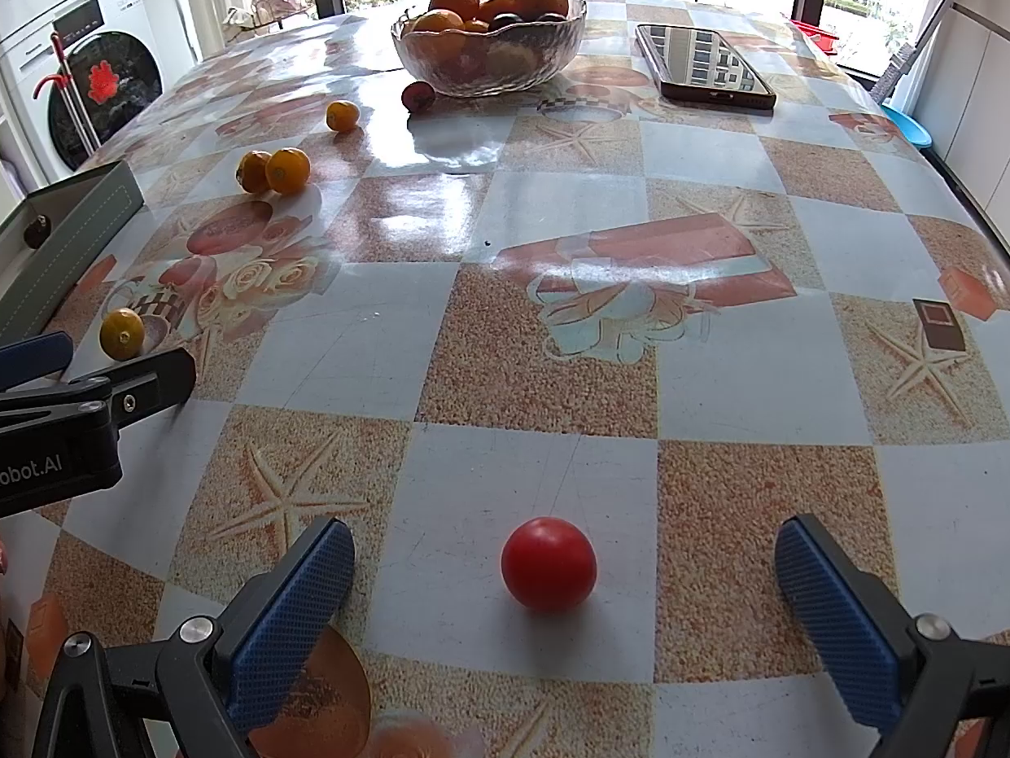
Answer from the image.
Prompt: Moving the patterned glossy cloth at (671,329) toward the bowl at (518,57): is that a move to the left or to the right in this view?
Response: left

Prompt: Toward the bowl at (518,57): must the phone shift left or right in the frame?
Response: left

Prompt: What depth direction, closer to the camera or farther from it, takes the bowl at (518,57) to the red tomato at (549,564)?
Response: closer

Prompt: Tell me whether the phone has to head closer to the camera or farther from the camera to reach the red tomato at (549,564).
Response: closer

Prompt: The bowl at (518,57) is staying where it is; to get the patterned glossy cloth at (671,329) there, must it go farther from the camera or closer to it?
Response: farther

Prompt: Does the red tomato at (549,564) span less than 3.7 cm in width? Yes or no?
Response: Yes.

